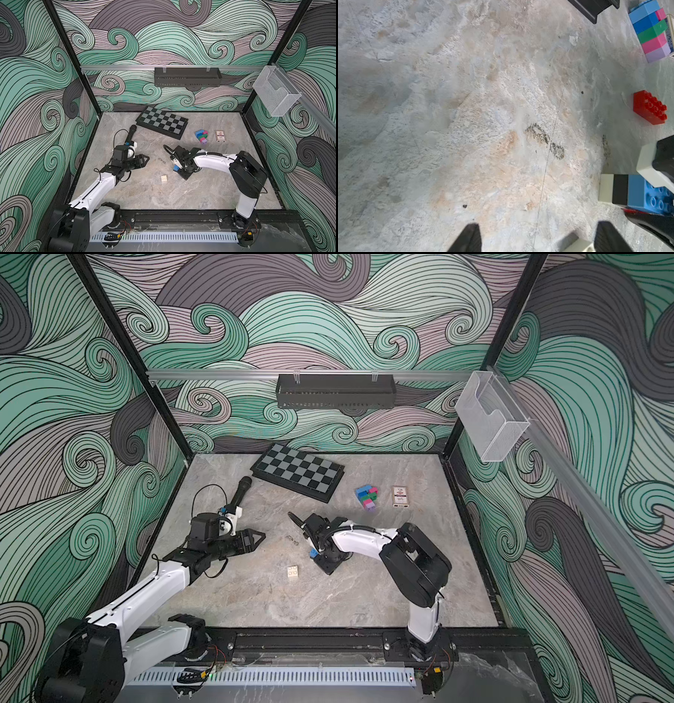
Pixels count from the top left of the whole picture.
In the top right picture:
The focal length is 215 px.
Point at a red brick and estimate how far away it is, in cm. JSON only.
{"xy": [649, 107], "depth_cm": 34.5}
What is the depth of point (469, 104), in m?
0.19
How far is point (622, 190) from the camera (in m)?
0.24
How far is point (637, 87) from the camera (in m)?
0.37
